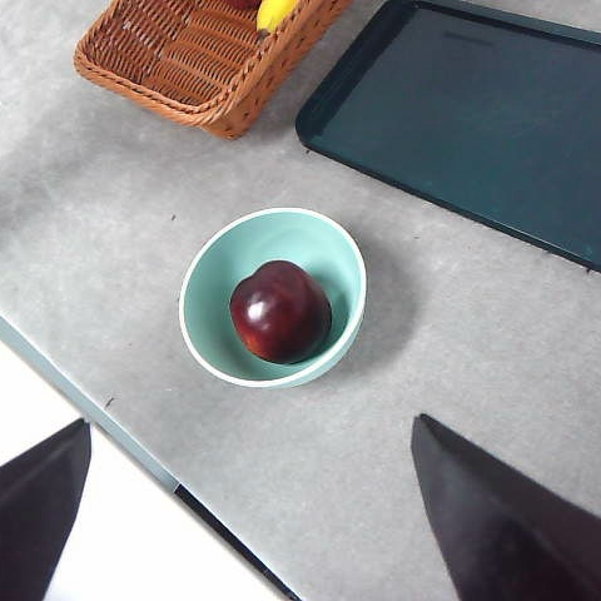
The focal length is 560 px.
How far ahead of the fingertips is the bowl located at (217, 281), measured along the gripper's pointing direction? Tell me briefly.
Answer:
26.1 centimeters along the approach axis.
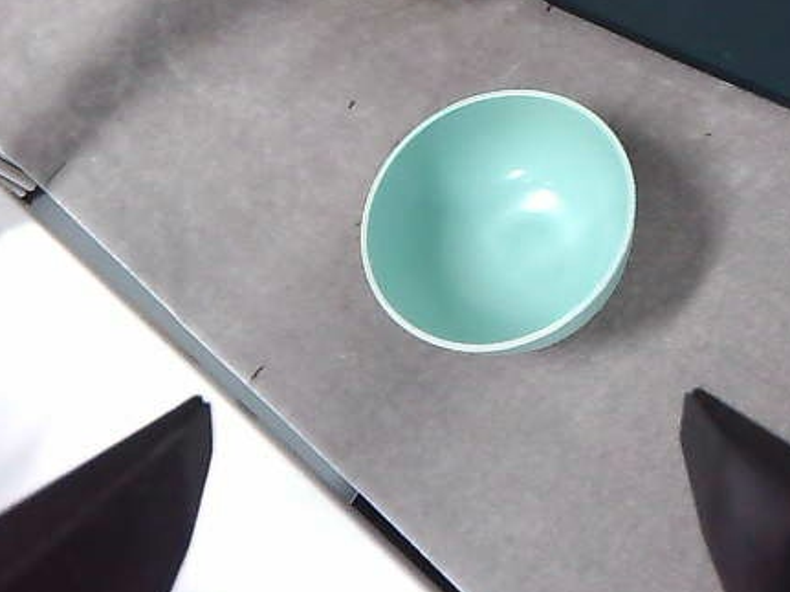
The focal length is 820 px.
How far ahead of the fingertips is the bowl located at (501, 219), measured along the gripper's pointing direction? Tell me briefly.
Answer:
27.0 centimeters along the approach axis.
